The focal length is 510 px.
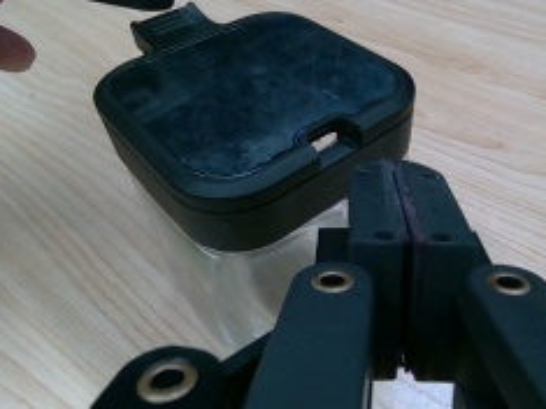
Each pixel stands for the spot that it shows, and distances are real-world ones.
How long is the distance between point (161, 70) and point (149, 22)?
0.032m

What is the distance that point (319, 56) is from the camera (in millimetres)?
145

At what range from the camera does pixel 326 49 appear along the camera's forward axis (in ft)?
0.484

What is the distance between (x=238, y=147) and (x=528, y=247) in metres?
0.136

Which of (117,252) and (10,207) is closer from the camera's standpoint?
(117,252)

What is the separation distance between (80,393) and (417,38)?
0.897ft

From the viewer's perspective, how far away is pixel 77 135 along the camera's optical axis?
0.286 meters

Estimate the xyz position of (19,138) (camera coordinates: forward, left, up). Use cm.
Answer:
(29.1, 13.3, 3.6)

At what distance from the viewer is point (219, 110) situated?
0.132 meters

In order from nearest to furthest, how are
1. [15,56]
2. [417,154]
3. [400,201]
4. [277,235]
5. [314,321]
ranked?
[314,321] → [400,201] → [277,235] → [15,56] → [417,154]

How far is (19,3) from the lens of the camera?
0.421m

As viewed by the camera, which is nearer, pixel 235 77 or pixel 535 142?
pixel 235 77

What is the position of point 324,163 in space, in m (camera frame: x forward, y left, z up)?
(0.123, -0.013, 0.010)

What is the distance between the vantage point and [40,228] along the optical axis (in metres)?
0.239

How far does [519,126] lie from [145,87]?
0.633ft

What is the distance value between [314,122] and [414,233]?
5.5cm

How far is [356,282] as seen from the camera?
0.231ft

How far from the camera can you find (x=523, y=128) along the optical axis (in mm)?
245

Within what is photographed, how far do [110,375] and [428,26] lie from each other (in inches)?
11.09

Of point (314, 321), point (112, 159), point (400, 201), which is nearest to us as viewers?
point (314, 321)

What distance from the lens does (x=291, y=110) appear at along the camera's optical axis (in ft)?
0.422

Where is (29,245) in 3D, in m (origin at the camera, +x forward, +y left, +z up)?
(0.233, 0.102, -0.017)

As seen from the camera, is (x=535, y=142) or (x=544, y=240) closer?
(x=544, y=240)
